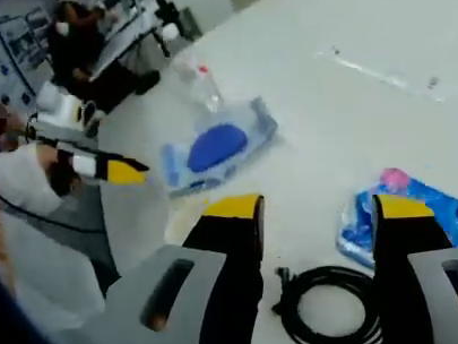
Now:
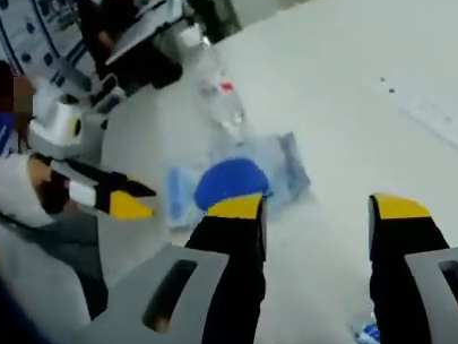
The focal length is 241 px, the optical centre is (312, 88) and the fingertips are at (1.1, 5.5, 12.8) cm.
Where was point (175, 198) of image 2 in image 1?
[171, 169]
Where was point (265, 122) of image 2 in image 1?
[238, 94]
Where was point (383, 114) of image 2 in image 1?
[338, 75]
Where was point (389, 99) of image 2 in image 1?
[345, 65]
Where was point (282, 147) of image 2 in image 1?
[253, 107]
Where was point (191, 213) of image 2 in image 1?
[187, 178]
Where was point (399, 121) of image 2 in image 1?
[353, 78]
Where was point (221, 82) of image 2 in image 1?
[198, 65]
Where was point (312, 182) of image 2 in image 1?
[279, 125]
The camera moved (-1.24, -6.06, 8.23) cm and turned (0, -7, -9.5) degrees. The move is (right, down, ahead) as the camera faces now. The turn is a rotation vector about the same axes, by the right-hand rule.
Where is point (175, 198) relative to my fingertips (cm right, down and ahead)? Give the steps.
In image 1: (171, 169)
Lens distortion: too large to triangulate
Depth by eye ≈ 27.1 cm
Right of the camera ≈ -19.1 cm
Down from the camera ≈ 15.4 cm
From the fingertips = (right, down, depth) − fingertips = (-19.1, 15.4, 27.1) − (1.1, 5.5, 12.8) = (-20.2, 9.9, 14.3) cm
If I closed now, would that point be between the fingertips? no
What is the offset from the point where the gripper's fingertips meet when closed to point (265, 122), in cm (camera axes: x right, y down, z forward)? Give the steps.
In image 1: (238, 94)
Lens distortion: small
Without the rotation = (238, 94) rotated by (0, 7, 9.5) degrees = (269, 84)
Disparity in y = 84 − 122 = -38 px
Pixels from centre = 84 − 88 = -4 px
Depth = (focal length × move down − pixels from centre × move ahead) ÷ disparity = (241 × (-6.06) − (-4) × 8.23) ÷ (-38) = (-1460.46 − (-32.92)) ÷ (-38) = -1427.54 ÷ (-38) = 37.6 cm
Right of the camera ≈ -7.5 cm
Down from the camera ≈ 5.5 cm
From the fingertips = (right, down, depth) − fingertips = (-7.5, 5.5, 37.6) − (1.1, 5.5, 12.8) = (-8.6, 0.0, 24.8) cm
If I closed now, would that point be between the fingertips? no
